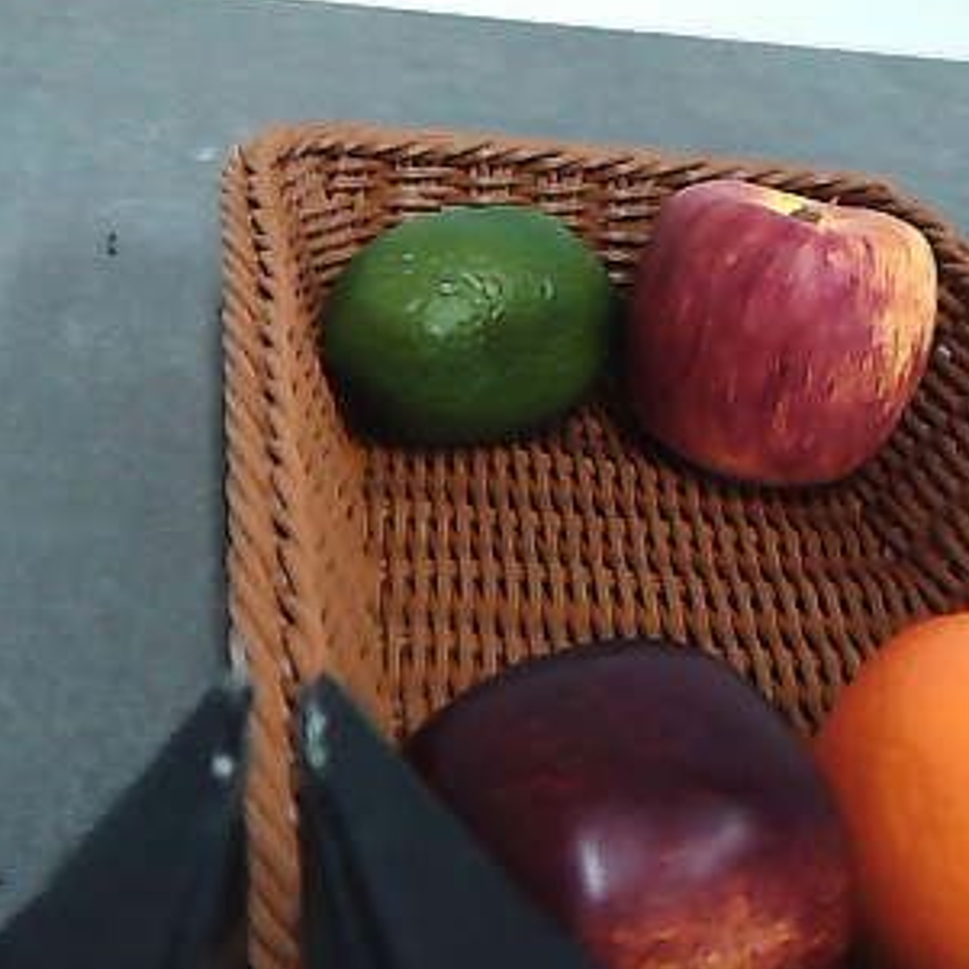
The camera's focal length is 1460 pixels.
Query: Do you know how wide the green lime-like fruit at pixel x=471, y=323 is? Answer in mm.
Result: I'd say 70 millimeters.
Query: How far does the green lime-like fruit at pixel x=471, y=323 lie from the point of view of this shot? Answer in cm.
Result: Somewhere near 33.6 centimeters.
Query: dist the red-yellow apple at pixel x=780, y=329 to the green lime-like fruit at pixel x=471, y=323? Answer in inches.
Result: Straight line: 2.7 inches.
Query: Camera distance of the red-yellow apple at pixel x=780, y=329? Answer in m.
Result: 0.330 meters or so.
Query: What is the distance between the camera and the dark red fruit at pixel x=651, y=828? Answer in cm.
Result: 19.4 centimeters or so.
